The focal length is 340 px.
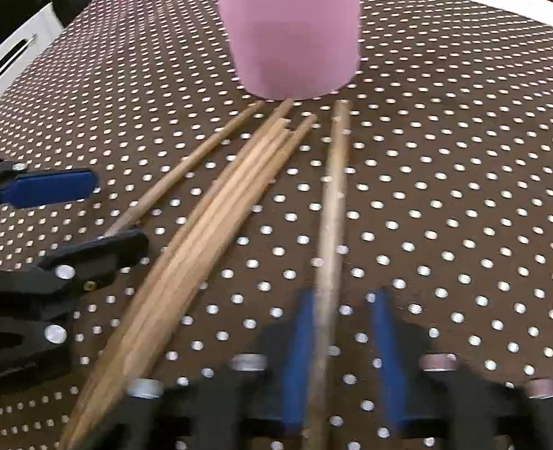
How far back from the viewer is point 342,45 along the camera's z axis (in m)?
0.17

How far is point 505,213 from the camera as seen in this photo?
0.427 ft

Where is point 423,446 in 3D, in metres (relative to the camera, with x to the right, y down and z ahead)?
(0.047, 0.078, 0.093)

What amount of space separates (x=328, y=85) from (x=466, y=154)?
8.7cm

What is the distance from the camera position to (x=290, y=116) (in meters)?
0.18

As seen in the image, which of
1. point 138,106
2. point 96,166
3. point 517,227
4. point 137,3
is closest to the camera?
point 517,227

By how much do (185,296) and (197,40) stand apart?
0.21m

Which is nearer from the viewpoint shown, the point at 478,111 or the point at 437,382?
the point at 437,382

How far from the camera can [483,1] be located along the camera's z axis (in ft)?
0.78

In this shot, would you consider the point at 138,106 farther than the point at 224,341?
Yes

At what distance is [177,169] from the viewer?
0.17 m

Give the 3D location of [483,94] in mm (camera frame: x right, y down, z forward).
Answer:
(124, -81, 170)

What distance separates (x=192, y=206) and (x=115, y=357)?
8.0 centimetres

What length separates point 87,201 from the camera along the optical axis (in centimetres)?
17.9

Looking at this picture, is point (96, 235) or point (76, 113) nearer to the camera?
point (96, 235)

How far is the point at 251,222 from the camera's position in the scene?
153 millimetres

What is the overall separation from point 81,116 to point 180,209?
147 millimetres

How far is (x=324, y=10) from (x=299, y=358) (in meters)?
0.15

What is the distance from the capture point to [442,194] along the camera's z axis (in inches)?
5.56

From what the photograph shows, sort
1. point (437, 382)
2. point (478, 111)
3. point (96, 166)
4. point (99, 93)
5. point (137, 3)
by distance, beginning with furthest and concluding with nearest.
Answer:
point (137, 3) > point (99, 93) > point (96, 166) > point (478, 111) > point (437, 382)

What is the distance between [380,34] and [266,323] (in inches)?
8.45

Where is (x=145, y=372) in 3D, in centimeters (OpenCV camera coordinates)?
(-5.6, 6.0, 12.5)

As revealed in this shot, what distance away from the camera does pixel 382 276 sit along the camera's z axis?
129 millimetres
